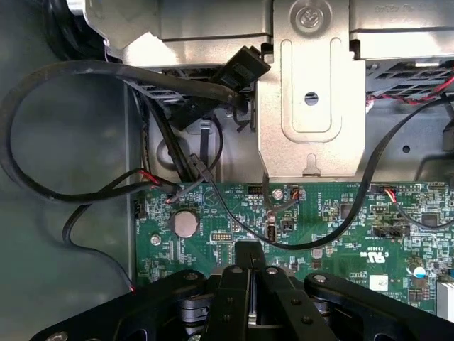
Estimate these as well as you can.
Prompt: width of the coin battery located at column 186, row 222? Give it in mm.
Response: 23 mm

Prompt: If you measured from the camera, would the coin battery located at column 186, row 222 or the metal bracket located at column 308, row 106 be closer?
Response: the metal bracket

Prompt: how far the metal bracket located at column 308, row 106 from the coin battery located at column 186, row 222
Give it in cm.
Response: 12.8 cm

